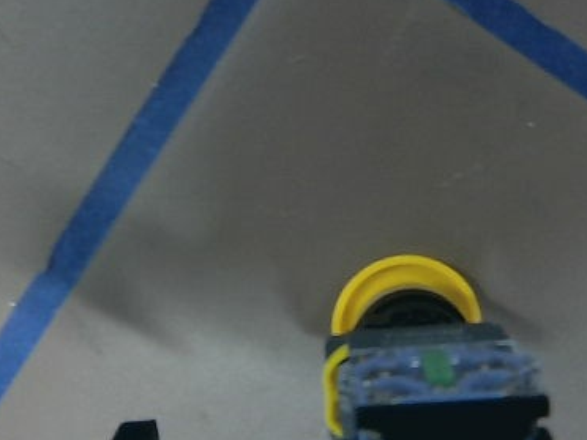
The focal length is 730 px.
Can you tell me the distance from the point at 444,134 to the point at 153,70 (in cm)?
7.7

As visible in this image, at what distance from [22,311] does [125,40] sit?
0.255 feet

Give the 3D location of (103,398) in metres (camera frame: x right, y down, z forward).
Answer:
(-0.052, 0.048, 0.205)

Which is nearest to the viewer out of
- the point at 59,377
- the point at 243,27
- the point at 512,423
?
the point at 512,423

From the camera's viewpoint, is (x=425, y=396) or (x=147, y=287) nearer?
(x=425, y=396)

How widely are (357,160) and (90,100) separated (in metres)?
0.070

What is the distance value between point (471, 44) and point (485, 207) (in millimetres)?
43

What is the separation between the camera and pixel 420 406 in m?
0.126

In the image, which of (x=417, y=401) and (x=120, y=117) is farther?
(x=120, y=117)

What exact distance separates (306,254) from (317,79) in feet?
0.152

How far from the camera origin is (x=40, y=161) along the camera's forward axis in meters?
0.192

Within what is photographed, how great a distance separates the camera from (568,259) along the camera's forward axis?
0.194 m

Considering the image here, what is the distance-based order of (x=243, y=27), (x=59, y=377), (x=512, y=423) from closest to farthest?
(x=512, y=423) < (x=243, y=27) < (x=59, y=377)

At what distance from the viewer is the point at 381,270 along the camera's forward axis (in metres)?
0.192

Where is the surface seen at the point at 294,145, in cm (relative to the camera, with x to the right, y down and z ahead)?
(0.0, -1.9, 19.0)

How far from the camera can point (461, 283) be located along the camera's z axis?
0.625 feet

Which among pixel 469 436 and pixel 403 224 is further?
pixel 403 224

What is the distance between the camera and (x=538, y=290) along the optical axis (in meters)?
0.196

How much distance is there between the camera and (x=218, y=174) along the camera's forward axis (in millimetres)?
192

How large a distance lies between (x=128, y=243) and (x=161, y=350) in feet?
0.101

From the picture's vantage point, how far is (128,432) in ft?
0.470

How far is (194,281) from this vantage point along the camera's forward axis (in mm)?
198

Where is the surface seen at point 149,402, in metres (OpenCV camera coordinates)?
(-0.039, 0.050, 0.205)
